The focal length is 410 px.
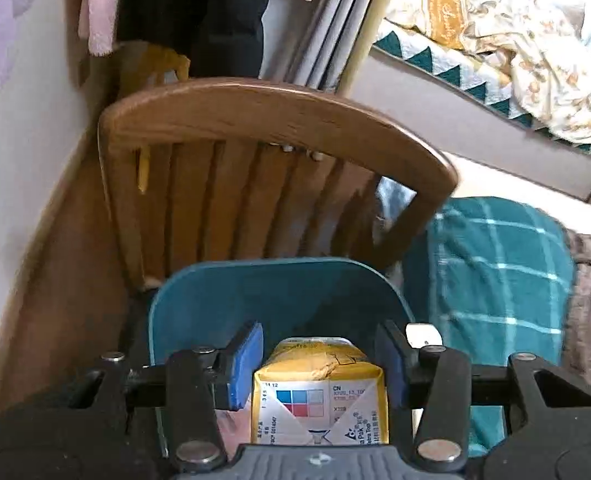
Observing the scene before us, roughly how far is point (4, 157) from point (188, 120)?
2.060ft

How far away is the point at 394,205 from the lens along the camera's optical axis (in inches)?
33.71

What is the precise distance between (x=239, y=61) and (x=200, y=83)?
0.355 metres

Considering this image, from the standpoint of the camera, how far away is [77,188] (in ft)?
3.839

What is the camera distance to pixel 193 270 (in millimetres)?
323

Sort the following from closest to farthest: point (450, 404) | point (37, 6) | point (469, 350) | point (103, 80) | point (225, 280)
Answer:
point (450, 404)
point (225, 280)
point (469, 350)
point (37, 6)
point (103, 80)

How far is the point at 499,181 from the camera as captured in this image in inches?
34.74

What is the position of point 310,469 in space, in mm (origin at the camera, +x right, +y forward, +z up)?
(2, 57, -35)

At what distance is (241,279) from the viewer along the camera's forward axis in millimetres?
356

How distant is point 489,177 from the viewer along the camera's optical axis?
0.881 meters

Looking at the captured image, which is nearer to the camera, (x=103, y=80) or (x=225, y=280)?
(x=225, y=280)

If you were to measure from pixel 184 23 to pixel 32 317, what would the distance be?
82.1 cm

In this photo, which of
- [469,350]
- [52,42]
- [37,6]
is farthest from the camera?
[52,42]

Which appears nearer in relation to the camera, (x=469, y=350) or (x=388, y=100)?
(x=469, y=350)

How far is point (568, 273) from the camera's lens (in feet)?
2.135

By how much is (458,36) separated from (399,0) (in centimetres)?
25.5

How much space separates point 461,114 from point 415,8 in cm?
46.9

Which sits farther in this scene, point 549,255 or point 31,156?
point 31,156

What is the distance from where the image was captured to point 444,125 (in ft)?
5.138

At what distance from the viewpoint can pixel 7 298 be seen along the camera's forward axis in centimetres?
86.7

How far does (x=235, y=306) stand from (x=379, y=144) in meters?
0.258

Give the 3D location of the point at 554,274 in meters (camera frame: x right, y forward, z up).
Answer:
(0.445, 0.610, -0.062)

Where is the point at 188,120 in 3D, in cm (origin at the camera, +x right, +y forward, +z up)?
(-11.8, 43.2, 13.0)
